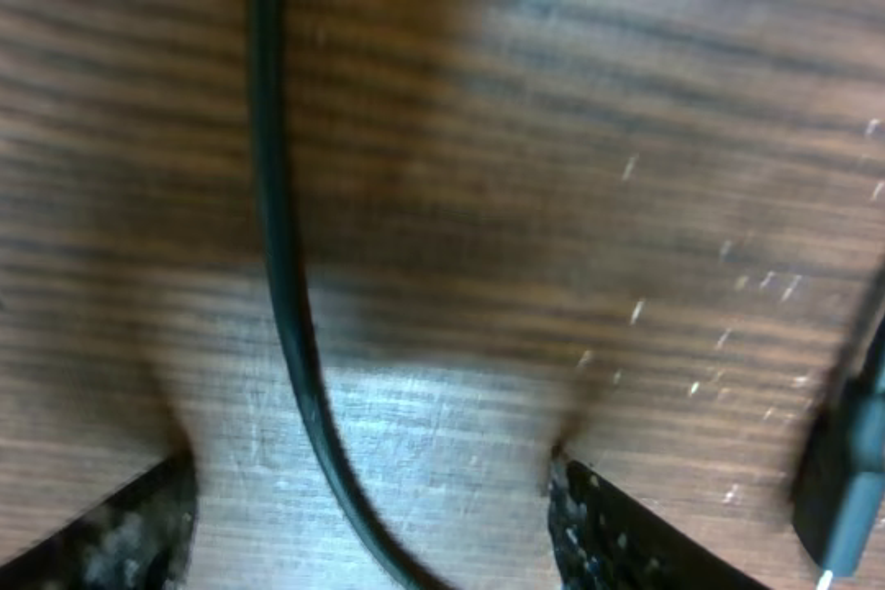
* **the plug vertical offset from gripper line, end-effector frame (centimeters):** 0.8 up
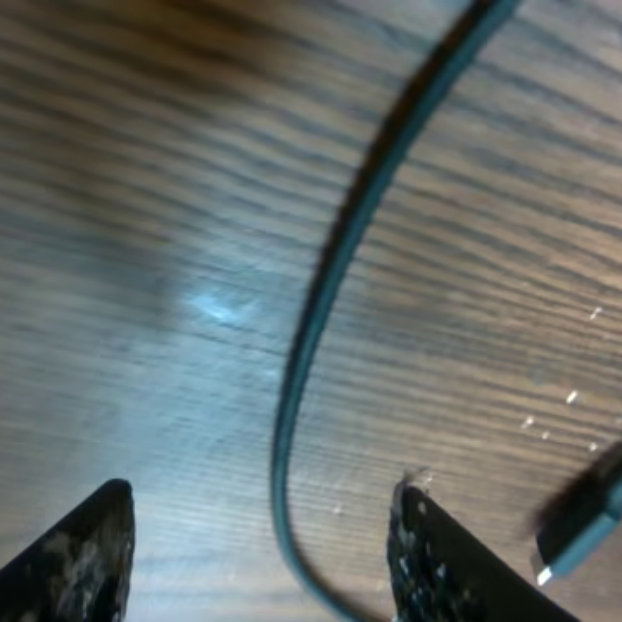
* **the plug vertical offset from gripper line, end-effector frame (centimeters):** 3.8 down
